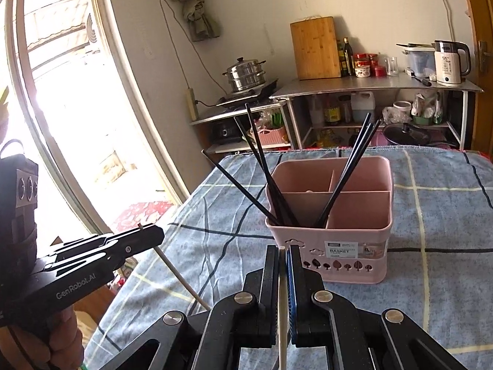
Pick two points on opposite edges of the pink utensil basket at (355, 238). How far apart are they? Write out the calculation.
Physical span ≈ 17.1 cm
Opposite edges: (327, 281), (331, 157)
Apparent span = sqrt((331 - 327)^2 + (281 - 157)^2) = 124 px
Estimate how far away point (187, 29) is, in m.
1.27
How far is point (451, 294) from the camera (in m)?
0.21
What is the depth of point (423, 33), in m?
0.97
